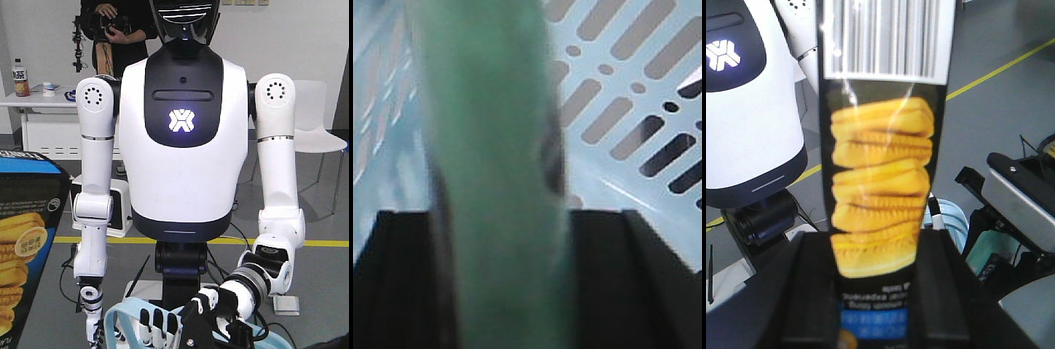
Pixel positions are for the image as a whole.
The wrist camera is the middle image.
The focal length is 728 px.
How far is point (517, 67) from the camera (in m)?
0.075
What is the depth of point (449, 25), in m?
0.073
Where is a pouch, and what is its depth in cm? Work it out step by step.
Pixel: (476, 33)
Endpoints: (421, 99), (553, 82)
Apparent size = √((553 - 421)² + (99 - 82)²) = 133 px
Actual size ≈ 1.4 cm
Depth = focal length × actual size / apparent size = 728 × 1.4 / 133 = 7.7 cm
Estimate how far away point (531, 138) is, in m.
0.077
